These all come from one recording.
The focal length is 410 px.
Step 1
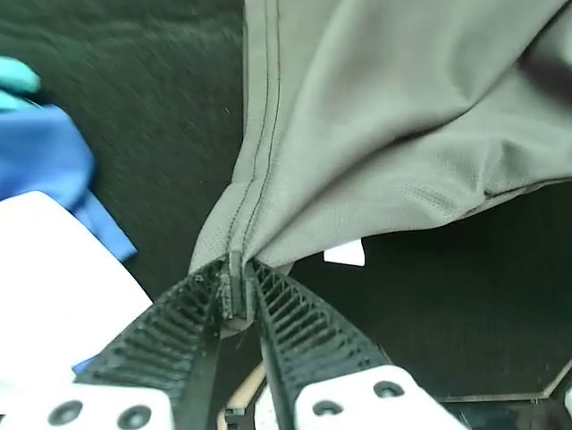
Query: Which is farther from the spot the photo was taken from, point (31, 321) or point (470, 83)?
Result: Point (31, 321).
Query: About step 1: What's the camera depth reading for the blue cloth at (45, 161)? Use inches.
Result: Around 8.3 inches.
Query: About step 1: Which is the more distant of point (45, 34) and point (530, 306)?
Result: Point (530, 306).
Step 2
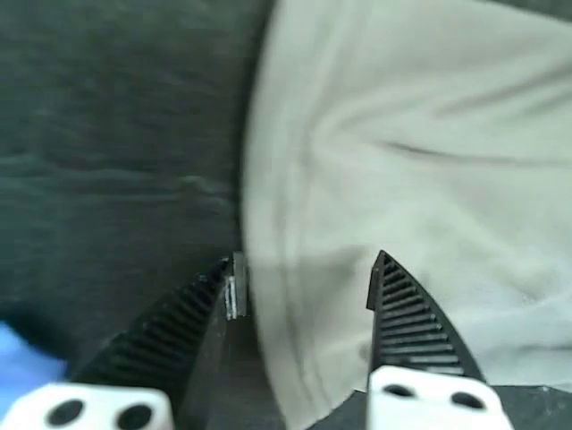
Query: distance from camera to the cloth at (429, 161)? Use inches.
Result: Around 5.5 inches.
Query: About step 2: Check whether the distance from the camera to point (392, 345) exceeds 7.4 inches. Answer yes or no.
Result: No.
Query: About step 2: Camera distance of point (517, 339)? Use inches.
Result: Around 6.7 inches.
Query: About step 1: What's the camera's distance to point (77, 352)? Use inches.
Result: Around 9.5 inches.
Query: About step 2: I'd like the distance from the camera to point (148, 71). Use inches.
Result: Around 4.3 inches.
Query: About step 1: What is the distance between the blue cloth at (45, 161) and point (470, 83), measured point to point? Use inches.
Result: Around 8.6 inches.
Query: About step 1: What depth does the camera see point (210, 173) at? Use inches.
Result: Around 9.6 inches.
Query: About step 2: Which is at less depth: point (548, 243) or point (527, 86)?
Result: Point (527, 86).
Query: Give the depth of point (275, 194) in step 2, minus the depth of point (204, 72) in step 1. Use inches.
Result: -3.9 inches.
